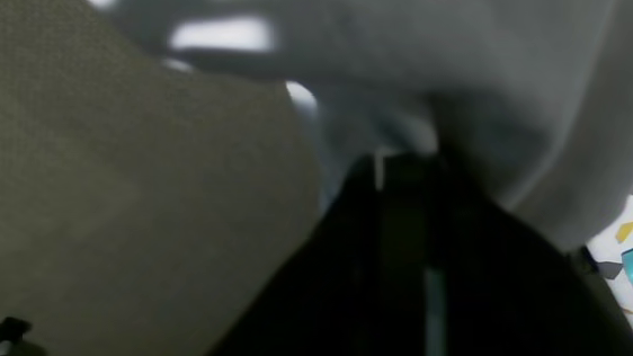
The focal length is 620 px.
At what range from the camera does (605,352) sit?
63mm

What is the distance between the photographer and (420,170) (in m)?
0.103

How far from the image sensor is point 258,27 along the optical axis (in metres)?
0.123

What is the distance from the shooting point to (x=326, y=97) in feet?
0.409

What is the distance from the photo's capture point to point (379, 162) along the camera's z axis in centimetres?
10.8
